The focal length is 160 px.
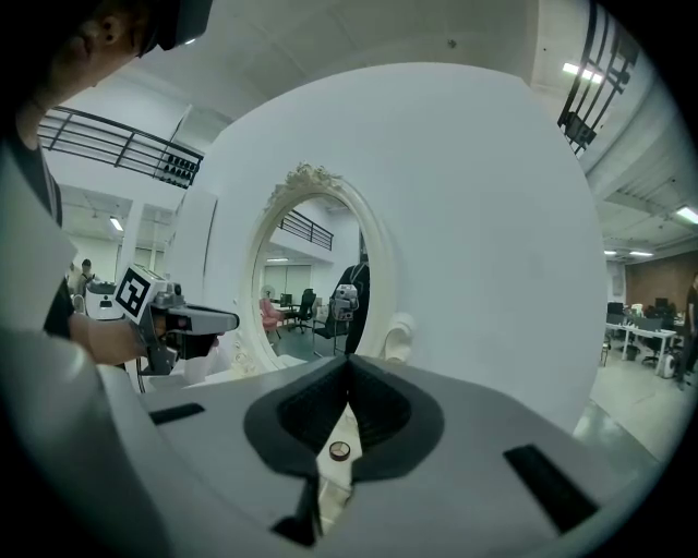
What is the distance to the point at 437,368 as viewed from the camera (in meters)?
0.287

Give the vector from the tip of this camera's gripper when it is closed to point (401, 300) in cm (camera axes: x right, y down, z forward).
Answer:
(11.7, -0.5, 22.0)

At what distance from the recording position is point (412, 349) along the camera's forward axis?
30.8 cm

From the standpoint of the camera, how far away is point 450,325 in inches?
11.26

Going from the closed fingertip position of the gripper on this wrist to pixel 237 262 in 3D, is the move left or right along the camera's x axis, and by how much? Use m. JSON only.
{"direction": "left", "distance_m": 0.477}

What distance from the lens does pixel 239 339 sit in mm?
541

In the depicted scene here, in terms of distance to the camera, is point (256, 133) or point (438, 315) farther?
point (256, 133)

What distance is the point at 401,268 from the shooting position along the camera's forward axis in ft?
1.093

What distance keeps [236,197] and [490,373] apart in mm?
1143

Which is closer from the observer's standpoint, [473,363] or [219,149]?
[473,363]

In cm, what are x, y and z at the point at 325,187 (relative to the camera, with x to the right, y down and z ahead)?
(-6.2, -24.4, 41.7)

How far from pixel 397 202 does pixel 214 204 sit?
4.665ft

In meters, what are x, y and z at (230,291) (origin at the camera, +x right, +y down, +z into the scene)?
(-0.536, 0.066, 0.660)

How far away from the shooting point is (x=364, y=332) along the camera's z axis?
0.342 meters

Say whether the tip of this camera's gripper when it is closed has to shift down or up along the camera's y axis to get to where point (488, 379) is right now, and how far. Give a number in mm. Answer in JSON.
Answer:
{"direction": "down", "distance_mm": 156}

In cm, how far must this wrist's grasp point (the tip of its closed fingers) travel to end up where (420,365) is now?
28.2

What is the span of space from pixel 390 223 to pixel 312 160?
349 mm

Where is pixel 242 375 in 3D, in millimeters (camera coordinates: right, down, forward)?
(-412, 385, 523)

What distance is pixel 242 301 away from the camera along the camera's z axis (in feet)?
1.782

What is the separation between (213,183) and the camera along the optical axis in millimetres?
1057

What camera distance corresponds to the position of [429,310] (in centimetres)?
30.5

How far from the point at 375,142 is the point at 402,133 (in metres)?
0.079

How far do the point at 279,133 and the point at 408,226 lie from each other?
2.538 feet

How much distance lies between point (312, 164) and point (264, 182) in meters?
0.269

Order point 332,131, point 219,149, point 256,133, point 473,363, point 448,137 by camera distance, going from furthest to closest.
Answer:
1. point 219,149
2. point 256,133
3. point 332,131
4. point 448,137
5. point 473,363

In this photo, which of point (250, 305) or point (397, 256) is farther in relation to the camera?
point (250, 305)

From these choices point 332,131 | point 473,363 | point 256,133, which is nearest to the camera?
point 473,363
